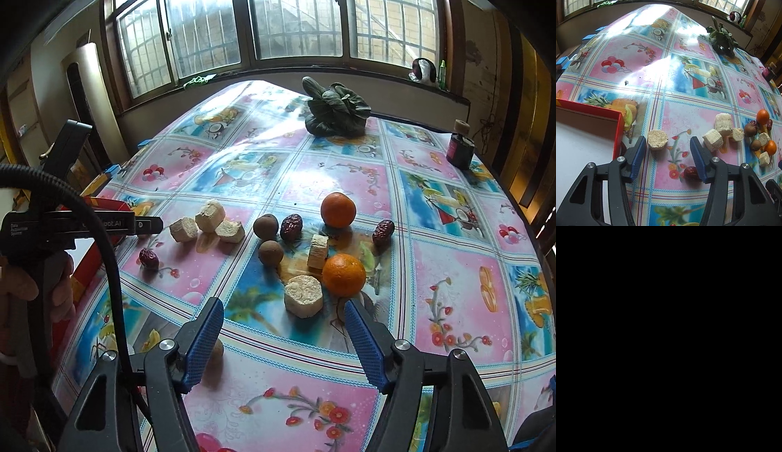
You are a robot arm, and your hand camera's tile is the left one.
Does the pale round chunk located at x=303, y=295 measure wider than 7 cm across? Answer: no
Which has more distance from the camera: the leafy green vegetable located at x=336, y=111 or the orange located at x=344, y=275? Answer: leafy green vegetable
What's the as-the-crow-flies distance from the pale round chunk located at x=303, y=295 to the orange located at x=344, y=275 in cm? Leave out the unit. Answer: 3.3
In the actual world, the patterned tablecloth located at x=452, y=313 is how far from the leafy green vegetable located at x=336, y=111 in cm? Leave out the unit. Answer: 38.1
